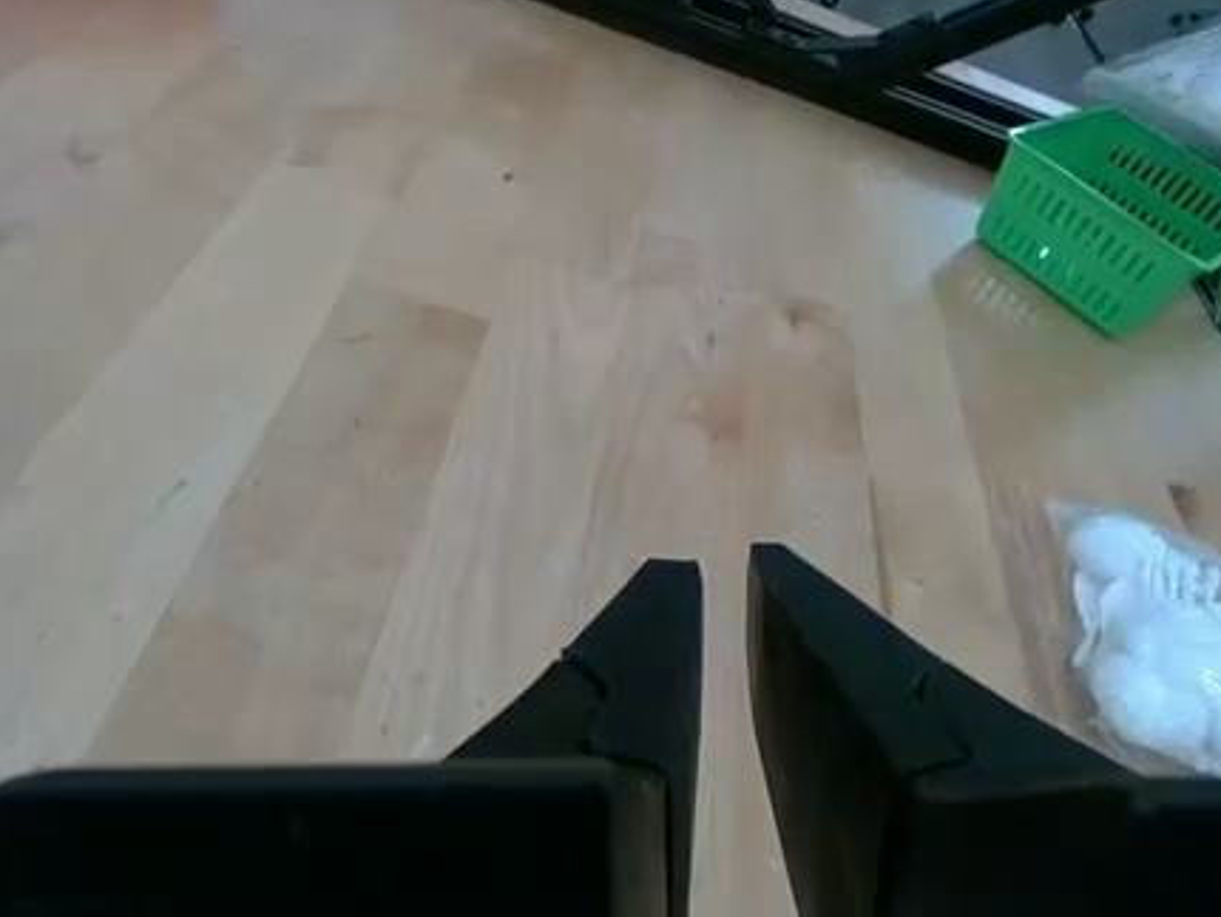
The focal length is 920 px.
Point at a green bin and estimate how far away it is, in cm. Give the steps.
Location: (1117, 217)
Endpoints: (1011, 141), (1198, 275)
Size in pixels = sqrt((1198 - 1011)**2 + (275 - 141)**2) = 230 px
Physical size ~ 10.4 cm
Depth = focal length * physical size / size in pixels = 920 * 10.4 / 230 = 41.6 cm
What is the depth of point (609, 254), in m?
0.36
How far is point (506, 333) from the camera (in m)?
0.31
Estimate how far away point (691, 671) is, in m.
0.07
